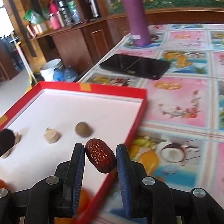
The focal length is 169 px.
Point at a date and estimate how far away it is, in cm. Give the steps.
Pixel: (100, 158)
Edges: (91, 163), (109, 147)
Size in pixels = sqrt((109 - 91)^2 + (163 - 147)^2) = 24 px
True size ≈ 1.8 cm
Distance from the camera = focal length * true size / size in pixels = 169 * 1.8 / 24 = 12.7 cm
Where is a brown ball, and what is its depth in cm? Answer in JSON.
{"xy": [83, 128], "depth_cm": 24.3}
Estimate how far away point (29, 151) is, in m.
0.25
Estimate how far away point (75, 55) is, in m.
1.68
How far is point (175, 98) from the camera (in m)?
0.27
